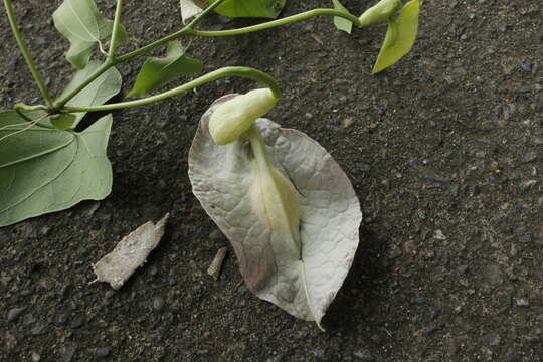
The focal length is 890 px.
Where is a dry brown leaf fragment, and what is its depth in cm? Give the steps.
Location: (130, 253)
Edge pixels: (98, 281), (169, 215)
Size in the image = √((169 - 98)² + (281 - 215)²) = 97 px
Actual size ≈ 5.1 cm
Distance from the camera = focal length · actual size / size in the image = 890 · 5.1 / 97 = 46.8 cm
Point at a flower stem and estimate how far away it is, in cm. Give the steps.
Location: (187, 86)
Edge pixels: (62, 111), (267, 74)
Size in the image = √((267 - 62)² + (111 - 74)²) = 208 px
Actual size ≈ 9.8 cm
Distance from the camera = focal length · actual size / size in the image = 890 · 9.8 / 208 = 41.9 cm
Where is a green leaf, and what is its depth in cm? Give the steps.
Location: (165, 69)
Edge pixels: (127, 95), (199, 60)
Size in the image = √((199 - 127)² + (95 - 60)²) = 80 px
Actual size ≈ 4.2 cm
Distance from the camera = focal length · actual size / size in the image = 890 · 4.2 / 80 = 46.7 cm
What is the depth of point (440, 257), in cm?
45.9
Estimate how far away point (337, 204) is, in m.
0.450
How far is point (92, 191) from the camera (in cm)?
47.0
